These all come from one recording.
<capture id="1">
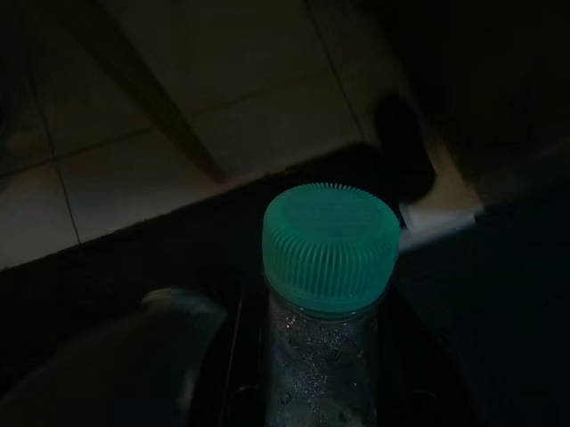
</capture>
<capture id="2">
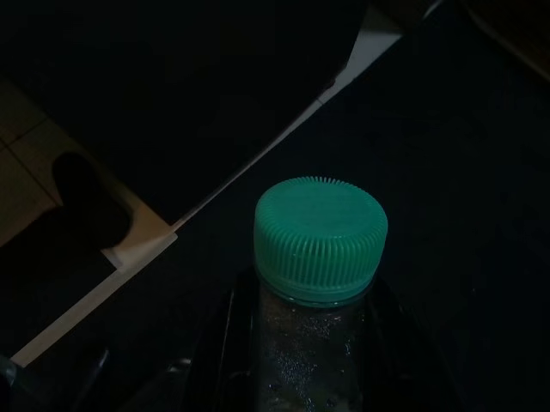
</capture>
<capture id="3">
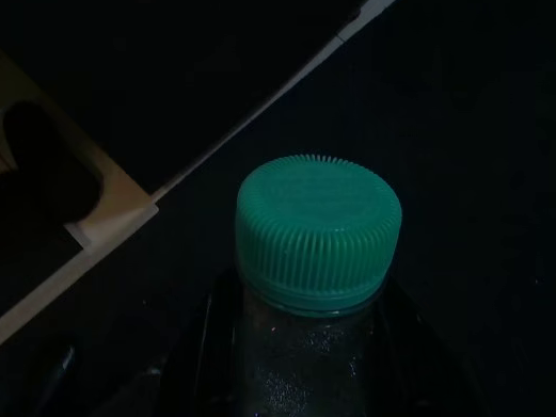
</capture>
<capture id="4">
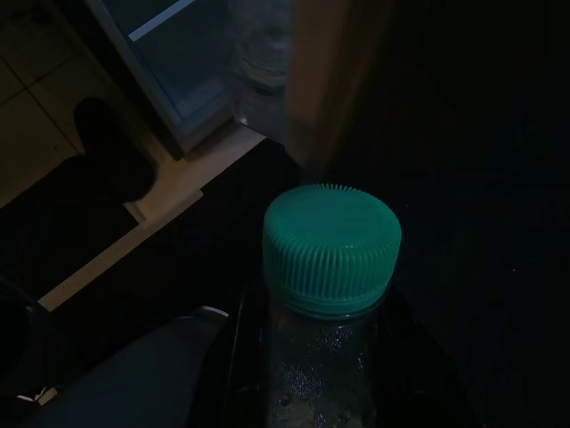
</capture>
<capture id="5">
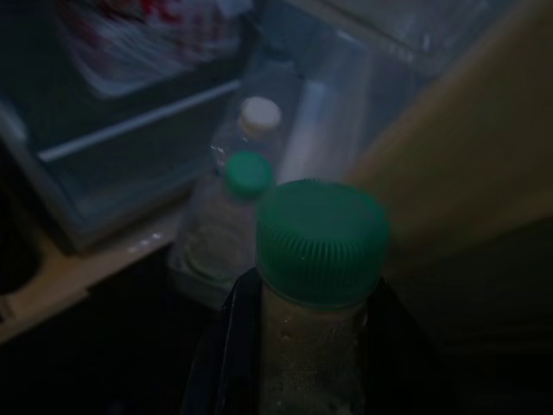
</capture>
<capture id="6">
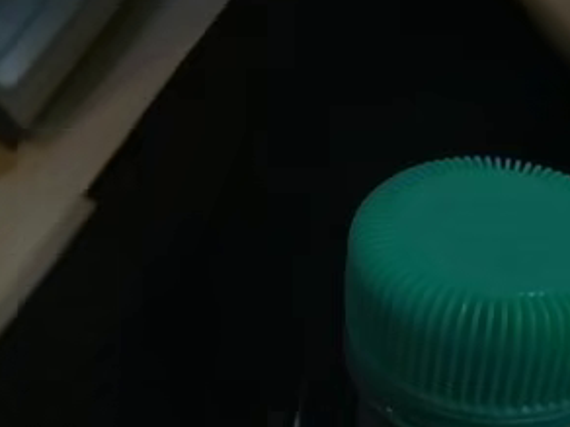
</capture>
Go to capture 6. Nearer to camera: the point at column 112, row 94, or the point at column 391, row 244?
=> The point at column 391, row 244 is nearer.
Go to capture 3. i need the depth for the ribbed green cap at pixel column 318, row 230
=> Maybe 0.066 m.
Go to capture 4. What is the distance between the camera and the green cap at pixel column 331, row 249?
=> Roughly 0.065 m from the viewpoint.
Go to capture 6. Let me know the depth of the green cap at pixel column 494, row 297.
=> Roughly 0.064 m from the viewpoint.
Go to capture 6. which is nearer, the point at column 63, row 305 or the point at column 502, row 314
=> It's the point at column 502, row 314.
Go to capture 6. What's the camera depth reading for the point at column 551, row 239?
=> Estimated at 0.071 m.
